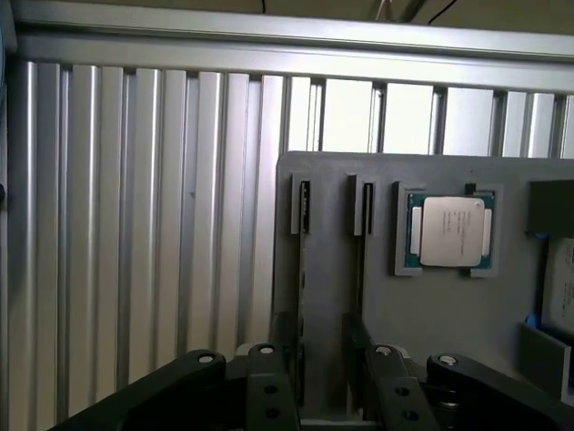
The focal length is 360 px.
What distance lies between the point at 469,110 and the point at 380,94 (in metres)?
0.059

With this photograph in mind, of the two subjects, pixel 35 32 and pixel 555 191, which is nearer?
pixel 555 191

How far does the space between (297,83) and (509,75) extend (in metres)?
0.139

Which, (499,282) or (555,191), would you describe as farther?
(499,282)

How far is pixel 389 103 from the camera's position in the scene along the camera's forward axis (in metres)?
0.233

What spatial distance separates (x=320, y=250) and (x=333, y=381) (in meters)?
0.087

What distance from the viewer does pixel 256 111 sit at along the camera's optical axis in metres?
0.235

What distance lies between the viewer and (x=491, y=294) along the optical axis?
231 mm

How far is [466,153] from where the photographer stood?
0.234 metres

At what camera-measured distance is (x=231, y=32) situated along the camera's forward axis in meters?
0.228

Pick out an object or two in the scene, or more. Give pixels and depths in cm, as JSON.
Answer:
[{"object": "grey fixture", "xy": [434, 334], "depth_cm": 23.2}, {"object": "ribbed metal table", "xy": [134, 225], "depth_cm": 23.5}, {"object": "processor chip", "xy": [449, 233], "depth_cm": 21.5}, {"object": "ram", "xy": [301, 272], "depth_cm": 21.5}]

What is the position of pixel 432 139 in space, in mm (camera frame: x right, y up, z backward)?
(96, 50, -236)

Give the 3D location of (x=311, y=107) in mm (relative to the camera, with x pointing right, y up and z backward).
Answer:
(16, 70, -234)

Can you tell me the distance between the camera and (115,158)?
0.234 metres

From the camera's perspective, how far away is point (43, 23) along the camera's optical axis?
22.5cm

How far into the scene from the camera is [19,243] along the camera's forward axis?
0.235 m

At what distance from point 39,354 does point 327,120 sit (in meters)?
0.248
